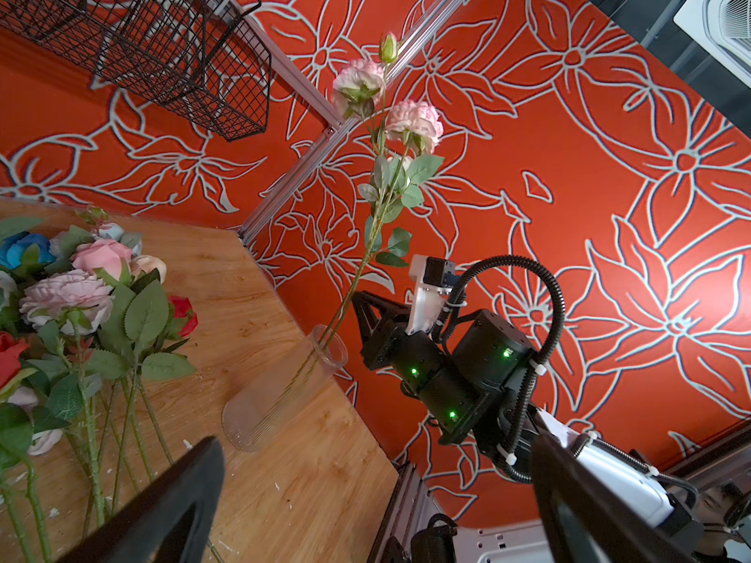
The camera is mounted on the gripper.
What is the depth gap between the gripper fingertips and the pink bloom at x=96, y=254, along the approach direction only, in cm? Just the number.

28.5

distance left right from fingers to the pink bloom at x=96, y=254, in cm? Just the number. Positive means right.

-32.6

What forward advance puts the fingertips level with the vase, in cm? Just the number.

26.8

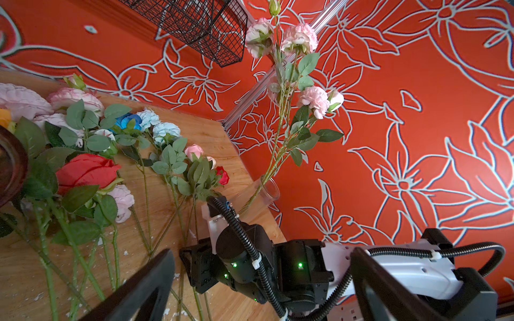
What is the depth gap between the gripper fingertips and the red rose at x=90, y=169, along the approach direction only, in cm? Just the number.

17.7

distance left right from fingers to the thin green stem at x=57, y=213, in cm? Just the number. Positive means right.

-27.5

What forward advance puts the fingertips level with the pink bloom at x=313, y=96, in cm? Just the number.

34.9

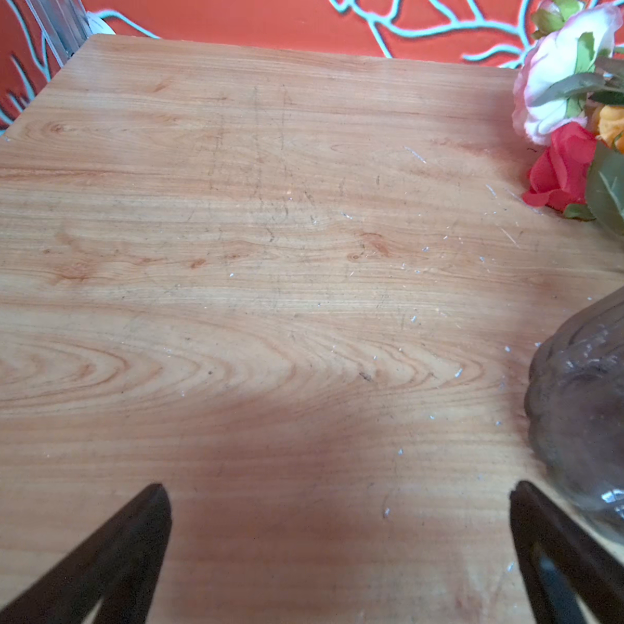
What is the depth gap between the gripper fingertips and the red rose, along the approach direction only, in cm? Just the number.

18.5

distance left right from fingers to the red rose, in cm? Just the number. Positive means right.

+15.2

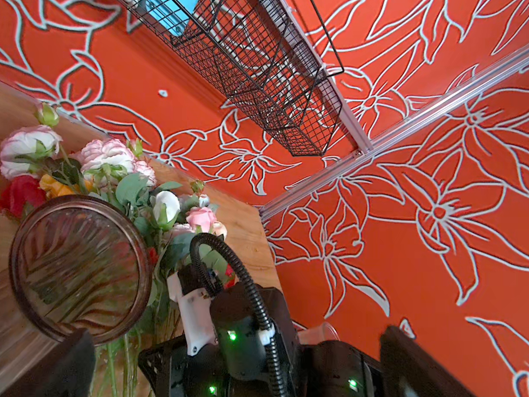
What is the depth gap between the gripper fingertips and the red rose at x=23, y=193, along the approach direction only, in cm? Just the number.

25.4

distance left right from fingers to the red rose at x=23, y=193, in cm? Just the number. Positive means right.

-26.0

